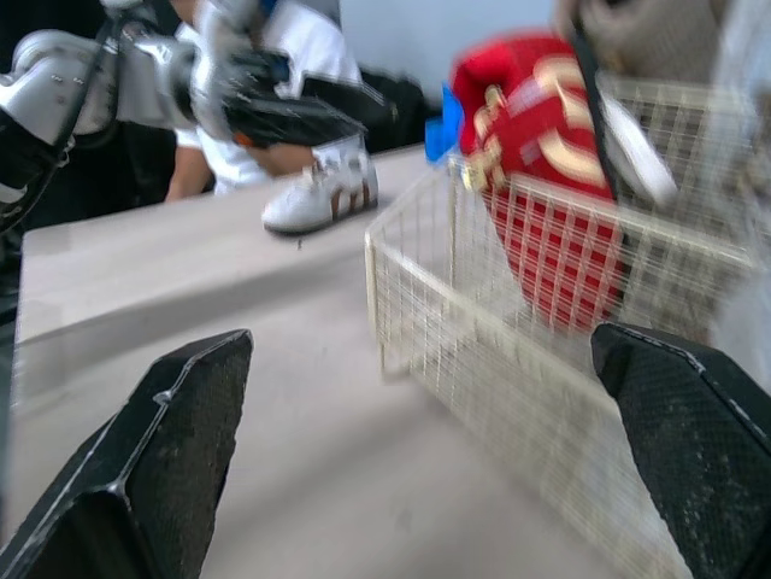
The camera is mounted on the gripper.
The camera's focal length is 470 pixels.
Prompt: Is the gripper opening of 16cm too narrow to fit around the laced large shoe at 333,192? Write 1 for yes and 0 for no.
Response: 0

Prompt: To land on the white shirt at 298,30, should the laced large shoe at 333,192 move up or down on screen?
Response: up

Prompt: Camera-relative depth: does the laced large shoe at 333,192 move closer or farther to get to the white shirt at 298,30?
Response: farther

